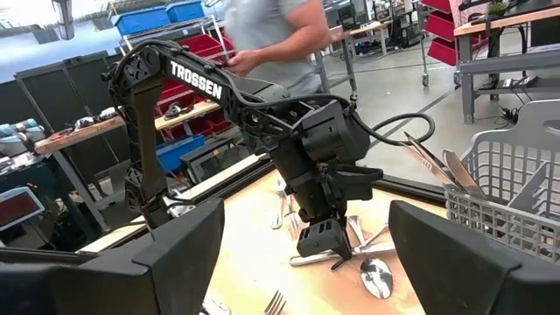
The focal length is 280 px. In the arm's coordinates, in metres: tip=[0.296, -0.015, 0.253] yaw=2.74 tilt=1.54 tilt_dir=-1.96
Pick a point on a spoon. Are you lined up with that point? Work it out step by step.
Spoon: at (376, 275)
Spot straight below the gripper: below the picture
Error right in the picture ≈ 0.025 m
Error up in the picture ≈ 0.197 m
Picture right, in the arm's axes = (cos(yaw), sin(yaw)) = (cos(2.74), sin(2.74)) = (-0.920, 0.391)
Picture up, in the arm's axes = (-sin(yaw), cos(yaw)) = (-0.391, -0.920)
Move = error right * picture right + error up * picture up = 0.025 * (-0.920, 0.391) + 0.197 * (-0.391, -0.920) = (-0.100, -0.171) m
Goal = tip + move = (0.296, -0.015) + (-0.100, -0.171) = (0.196, -0.186) m
Length of the move = sqrt((-0.100)^2 + (-0.171)^2) = 0.198 m
Lined up (within 0.02 m)? 0.198 >= 0.02, so no
